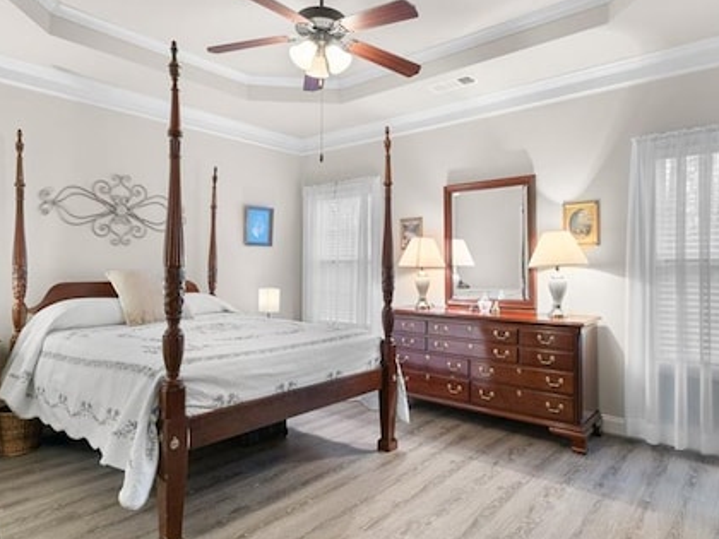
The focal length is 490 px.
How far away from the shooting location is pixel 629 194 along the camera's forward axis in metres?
3.57

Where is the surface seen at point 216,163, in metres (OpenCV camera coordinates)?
(-1.48, -1.11, 5.12)

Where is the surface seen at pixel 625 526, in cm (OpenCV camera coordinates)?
(132, 127, 242)

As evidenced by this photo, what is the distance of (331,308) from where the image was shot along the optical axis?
5.56 meters

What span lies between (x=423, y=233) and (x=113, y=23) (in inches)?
121

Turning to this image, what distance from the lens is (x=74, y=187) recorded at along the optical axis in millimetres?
4098

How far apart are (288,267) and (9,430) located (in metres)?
3.13

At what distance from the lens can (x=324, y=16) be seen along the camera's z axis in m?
2.43

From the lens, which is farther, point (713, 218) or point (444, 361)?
point (444, 361)

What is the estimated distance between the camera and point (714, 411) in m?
3.29

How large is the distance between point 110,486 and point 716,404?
390 cm

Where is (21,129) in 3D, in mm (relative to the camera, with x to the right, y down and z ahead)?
(-2603, -1083, 3820)

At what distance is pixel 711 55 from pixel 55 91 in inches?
192

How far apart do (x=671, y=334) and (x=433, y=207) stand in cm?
225

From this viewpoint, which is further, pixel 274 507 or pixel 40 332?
pixel 40 332

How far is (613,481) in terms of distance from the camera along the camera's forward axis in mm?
2926

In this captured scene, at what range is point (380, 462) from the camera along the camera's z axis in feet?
10.6

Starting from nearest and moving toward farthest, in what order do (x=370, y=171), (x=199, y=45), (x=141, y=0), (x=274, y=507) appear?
(x=274, y=507)
(x=141, y=0)
(x=199, y=45)
(x=370, y=171)

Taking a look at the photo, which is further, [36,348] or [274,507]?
[36,348]

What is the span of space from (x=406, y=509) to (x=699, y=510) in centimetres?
153

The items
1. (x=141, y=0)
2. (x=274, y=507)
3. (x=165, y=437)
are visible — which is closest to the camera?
(x=165, y=437)

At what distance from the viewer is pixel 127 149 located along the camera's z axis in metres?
4.44

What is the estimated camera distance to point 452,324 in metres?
3.99
